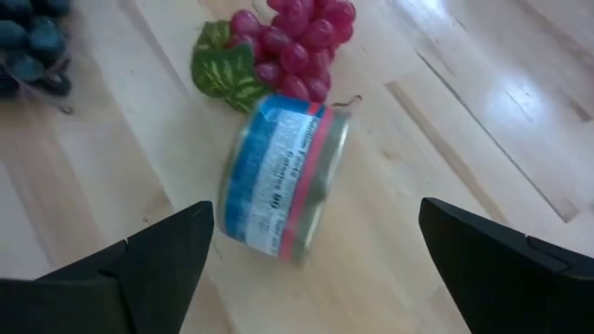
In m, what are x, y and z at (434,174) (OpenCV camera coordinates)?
(0.099, 0.007, 0.214)

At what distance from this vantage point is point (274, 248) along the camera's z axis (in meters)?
0.133

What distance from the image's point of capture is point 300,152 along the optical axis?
4.83 inches

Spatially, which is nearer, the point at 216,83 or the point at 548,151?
the point at 216,83

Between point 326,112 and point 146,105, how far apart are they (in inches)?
5.71

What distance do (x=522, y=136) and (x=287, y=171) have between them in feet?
0.688

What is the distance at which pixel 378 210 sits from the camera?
20.3 centimetres

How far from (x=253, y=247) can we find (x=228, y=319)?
65mm

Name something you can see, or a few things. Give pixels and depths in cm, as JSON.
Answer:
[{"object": "blue-and-red labelled tin can", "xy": [279, 176], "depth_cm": 12.2}]

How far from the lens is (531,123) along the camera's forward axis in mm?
234

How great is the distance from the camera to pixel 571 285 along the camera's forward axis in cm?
5.6

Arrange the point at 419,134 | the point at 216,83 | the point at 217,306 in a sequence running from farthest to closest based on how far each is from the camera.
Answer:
the point at 419,134 → the point at 216,83 → the point at 217,306

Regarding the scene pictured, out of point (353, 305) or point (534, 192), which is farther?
point (534, 192)

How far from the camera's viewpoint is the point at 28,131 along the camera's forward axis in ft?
0.660

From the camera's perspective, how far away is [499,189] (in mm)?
215

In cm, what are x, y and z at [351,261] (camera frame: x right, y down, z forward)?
(3.5, 6.1, 19.1)

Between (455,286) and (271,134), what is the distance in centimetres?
8.4

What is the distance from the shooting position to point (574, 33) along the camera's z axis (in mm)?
267
